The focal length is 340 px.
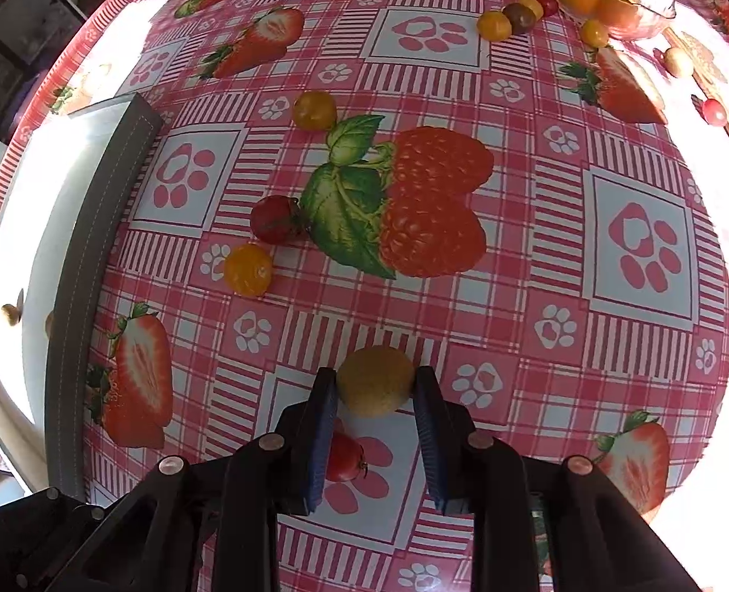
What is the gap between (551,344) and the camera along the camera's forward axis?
0.120m

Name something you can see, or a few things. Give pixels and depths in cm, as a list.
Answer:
- red cherry tomato (346, 457): 11.3 cm
- yellow-green round fruit (376, 381): 11.1 cm

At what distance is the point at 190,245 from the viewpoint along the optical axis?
0.158 meters

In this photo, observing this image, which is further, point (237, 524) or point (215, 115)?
point (215, 115)

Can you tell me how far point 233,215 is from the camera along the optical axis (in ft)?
0.513

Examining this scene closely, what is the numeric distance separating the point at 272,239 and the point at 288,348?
0.046 metres

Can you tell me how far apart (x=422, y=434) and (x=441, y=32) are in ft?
0.724

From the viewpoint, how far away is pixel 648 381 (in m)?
0.107

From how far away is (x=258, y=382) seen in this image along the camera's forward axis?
0.454 ft

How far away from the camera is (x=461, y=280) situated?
0.432ft

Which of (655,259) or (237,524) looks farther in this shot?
(655,259)

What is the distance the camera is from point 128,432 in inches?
5.76

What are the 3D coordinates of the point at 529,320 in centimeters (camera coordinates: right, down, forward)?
(6.6, 1.0, 12.4)

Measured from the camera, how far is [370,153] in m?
0.149

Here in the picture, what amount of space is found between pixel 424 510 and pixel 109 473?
0.621 feet

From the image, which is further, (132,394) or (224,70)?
(224,70)

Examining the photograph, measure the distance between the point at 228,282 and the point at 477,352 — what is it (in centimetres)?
10.7

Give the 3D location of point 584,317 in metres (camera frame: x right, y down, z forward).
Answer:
(0.092, 0.009, 0.120)
